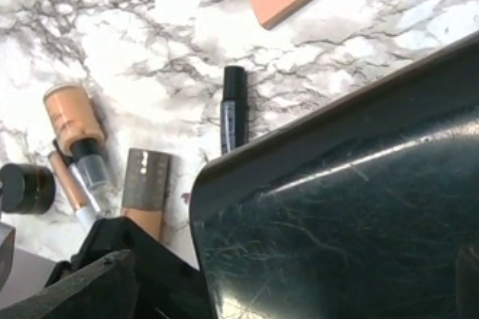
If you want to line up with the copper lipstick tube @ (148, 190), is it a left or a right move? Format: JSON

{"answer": "left"}

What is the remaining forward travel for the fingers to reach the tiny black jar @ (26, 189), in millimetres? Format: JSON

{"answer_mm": 240}

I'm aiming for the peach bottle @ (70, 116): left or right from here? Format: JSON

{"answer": "left"}

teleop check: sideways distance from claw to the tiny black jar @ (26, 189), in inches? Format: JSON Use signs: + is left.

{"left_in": 9.9}

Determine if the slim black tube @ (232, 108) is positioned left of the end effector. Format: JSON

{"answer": true}

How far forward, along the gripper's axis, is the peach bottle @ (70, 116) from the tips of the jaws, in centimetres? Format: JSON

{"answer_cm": 26.7}

